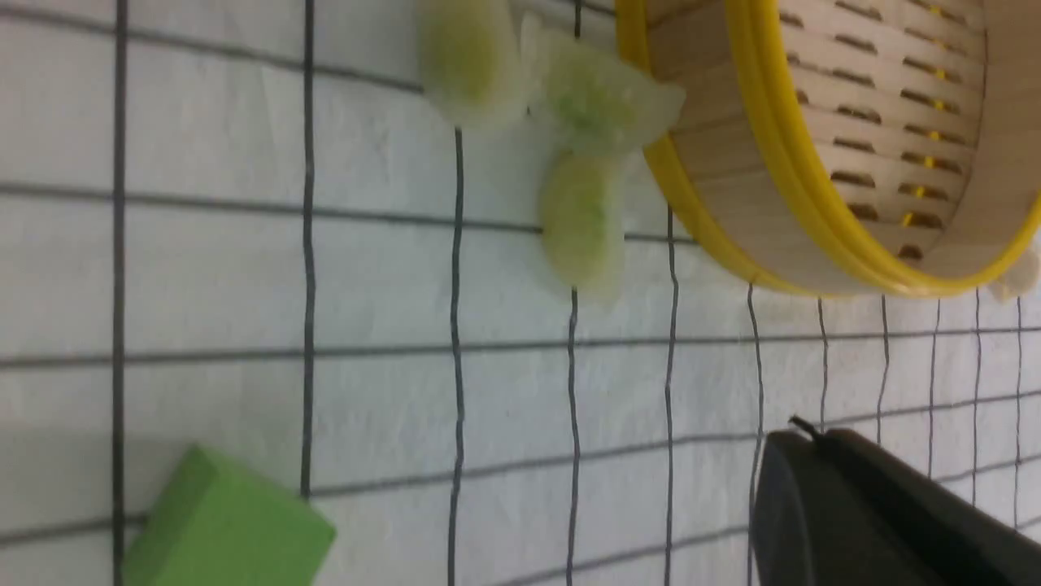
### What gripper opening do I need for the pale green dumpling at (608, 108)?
0.033 meters

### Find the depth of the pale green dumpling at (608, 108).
0.252 meters

